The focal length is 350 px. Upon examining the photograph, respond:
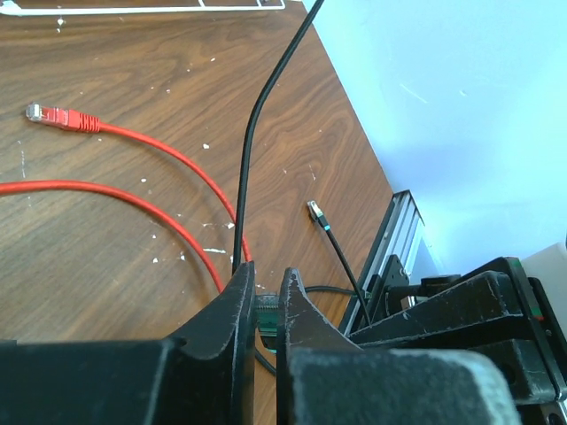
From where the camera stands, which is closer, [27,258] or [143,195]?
[27,258]

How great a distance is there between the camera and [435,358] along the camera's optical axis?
0.108 feet

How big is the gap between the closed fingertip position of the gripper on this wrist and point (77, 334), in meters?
0.164

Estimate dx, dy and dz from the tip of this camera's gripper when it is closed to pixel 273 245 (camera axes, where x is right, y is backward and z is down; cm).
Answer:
(-1.0, -24.5, 1.0)

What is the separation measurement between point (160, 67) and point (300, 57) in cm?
27.4

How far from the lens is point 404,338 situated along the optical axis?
0.575ft

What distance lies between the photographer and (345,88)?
0.668 meters

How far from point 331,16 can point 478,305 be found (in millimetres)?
628

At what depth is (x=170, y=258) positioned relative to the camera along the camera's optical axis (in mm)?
292

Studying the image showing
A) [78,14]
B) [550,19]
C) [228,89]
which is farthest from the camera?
[550,19]

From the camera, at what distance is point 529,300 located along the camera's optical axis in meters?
0.150

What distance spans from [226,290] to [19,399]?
81 mm

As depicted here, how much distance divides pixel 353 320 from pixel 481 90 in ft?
1.494

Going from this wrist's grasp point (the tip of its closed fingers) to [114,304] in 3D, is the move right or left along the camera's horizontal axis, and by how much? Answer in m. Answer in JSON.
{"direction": "left", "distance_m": 0.119}

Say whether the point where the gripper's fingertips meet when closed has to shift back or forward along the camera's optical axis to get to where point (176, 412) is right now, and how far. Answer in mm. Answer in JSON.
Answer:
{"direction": "back", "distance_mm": 100}

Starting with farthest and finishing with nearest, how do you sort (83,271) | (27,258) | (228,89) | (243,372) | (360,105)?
(360,105) → (228,89) → (83,271) → (27,258) → (243,372)

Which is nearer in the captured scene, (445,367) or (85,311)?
(445,367)

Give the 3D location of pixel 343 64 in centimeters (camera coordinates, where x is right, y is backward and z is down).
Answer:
(10.5, -66.8, -29.4)

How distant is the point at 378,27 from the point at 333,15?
0.287 ft

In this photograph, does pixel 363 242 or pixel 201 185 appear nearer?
pixel 201 185

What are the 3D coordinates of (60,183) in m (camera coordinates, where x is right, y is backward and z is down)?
(-0.157, -0.235, -0.022)

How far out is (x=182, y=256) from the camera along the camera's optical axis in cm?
30.0

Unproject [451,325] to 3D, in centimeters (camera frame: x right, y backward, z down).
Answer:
(7.6, -16.2, 5.2)

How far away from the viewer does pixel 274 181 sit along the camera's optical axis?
419 millimetres

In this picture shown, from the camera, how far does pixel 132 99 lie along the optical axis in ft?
0.968

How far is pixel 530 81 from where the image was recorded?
0.559 m

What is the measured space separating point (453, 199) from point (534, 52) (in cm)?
29.7
